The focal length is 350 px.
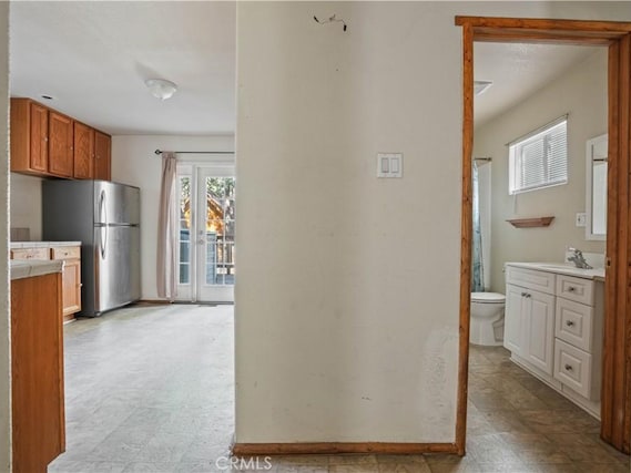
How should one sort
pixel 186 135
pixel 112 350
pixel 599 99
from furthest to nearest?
pixel 186 135 → pixel 112 350 → pixel 599 99

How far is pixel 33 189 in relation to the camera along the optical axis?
433 cm

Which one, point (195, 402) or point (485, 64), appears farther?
point (485, 64)

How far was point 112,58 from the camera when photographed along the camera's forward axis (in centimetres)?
283

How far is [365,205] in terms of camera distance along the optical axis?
165 centimetres

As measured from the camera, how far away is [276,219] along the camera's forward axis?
1640 mm

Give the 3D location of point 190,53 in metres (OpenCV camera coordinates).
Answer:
(-0.96, -1.40, 2.74)

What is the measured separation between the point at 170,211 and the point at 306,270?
4.06 m

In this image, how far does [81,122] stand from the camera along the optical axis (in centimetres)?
458

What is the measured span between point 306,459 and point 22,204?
4.43 metres

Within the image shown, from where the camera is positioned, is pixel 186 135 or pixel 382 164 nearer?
pixel 382 164

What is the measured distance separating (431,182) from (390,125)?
0.33 m

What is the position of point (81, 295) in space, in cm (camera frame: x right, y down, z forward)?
(-278, 70, 430)

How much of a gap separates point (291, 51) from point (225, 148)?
3783 mm

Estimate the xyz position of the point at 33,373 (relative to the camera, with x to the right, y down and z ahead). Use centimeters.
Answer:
(-97, 48, 126)

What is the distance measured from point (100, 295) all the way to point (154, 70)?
2.79 metres

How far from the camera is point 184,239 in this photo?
5.29 metres

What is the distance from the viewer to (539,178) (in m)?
3.22

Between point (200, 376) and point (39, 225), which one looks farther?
point (39, 225)

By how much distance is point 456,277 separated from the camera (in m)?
1.66

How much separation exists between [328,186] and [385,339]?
2.50 feet

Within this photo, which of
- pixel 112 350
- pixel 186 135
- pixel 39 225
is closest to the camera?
pixel 112 350

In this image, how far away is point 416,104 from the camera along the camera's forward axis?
164 cm
